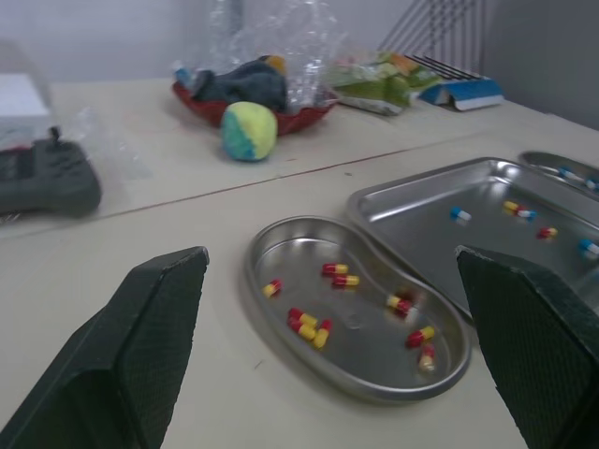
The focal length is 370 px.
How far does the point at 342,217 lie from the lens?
1.215 ft

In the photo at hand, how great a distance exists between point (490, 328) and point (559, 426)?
0.079ft

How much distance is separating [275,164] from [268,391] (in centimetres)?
29.6

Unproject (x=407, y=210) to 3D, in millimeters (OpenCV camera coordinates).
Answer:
(115, -17, 403)

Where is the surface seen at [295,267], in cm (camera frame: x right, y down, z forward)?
(-0.6, 3.4, 30.3)

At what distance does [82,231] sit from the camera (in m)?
0.304

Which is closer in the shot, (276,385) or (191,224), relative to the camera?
(276,385)

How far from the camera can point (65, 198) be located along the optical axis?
0.967ft

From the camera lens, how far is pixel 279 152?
47.8 cm

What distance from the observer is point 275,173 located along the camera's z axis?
429mm

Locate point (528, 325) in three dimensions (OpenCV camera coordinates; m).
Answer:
(0.044, 0.019, 0.071)

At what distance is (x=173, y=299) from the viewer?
0.077 m

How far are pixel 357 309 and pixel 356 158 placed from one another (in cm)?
26.7

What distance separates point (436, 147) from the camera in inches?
22.26

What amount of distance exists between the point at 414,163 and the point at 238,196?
25.9cm

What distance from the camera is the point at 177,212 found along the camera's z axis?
0.342 m

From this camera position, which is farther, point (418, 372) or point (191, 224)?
point (191, 224)

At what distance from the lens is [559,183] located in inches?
18.05

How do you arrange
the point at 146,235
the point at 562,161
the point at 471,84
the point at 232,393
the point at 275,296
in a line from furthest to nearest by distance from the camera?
the point at 471,84 → the point at 562,161 → the point at 146,235 → the point at 275,296 → the point at 232,393

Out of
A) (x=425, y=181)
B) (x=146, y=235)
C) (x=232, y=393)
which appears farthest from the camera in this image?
(x=425, y=181)

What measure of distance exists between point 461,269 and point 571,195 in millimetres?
454

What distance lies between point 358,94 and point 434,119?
15.6 cm

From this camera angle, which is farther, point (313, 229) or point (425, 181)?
point (425, 181)
